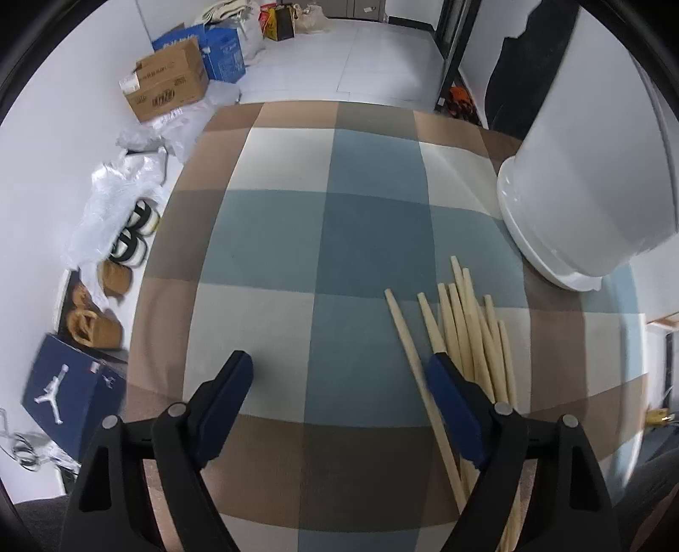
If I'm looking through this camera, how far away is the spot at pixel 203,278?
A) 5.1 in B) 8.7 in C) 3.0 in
A
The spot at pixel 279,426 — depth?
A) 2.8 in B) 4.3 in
B
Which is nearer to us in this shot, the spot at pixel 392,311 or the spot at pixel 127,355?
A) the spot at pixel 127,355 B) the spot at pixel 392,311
B
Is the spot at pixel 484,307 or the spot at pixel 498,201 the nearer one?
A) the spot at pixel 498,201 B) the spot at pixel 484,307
B
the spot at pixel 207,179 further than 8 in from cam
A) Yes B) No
B
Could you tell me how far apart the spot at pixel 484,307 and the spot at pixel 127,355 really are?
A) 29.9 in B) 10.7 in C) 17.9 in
A
